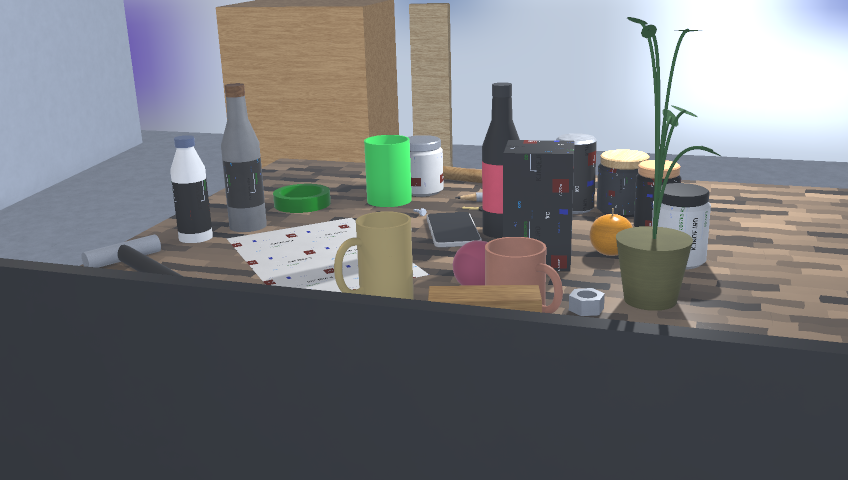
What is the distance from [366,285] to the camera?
3.616 feet

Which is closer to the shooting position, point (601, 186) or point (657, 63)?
point (657, 63)

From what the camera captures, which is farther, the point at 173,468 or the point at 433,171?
the point at 433,171

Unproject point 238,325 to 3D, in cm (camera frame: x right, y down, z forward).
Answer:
(-17.0, 7.8, 81.8)

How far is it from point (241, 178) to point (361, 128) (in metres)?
2.878

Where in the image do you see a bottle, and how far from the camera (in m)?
[242, 166], 1.394 m

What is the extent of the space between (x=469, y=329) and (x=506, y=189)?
1.591 feet

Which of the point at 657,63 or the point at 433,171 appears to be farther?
the point at 433,171

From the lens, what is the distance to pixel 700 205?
1.195m

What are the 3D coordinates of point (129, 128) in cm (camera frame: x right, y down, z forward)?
(-203.7, -77.1, 617.1)

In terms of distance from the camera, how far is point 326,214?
1507mm

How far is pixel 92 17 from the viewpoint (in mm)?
5675

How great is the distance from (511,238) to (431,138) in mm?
534

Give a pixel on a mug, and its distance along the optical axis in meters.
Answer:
(388, 170), 1.515 meters

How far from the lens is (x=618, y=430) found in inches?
28.91

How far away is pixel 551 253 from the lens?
1.223 metres

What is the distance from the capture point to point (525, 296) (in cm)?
97.9

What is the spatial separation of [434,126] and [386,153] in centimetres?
292.6

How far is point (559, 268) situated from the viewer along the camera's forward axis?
1.228 metres
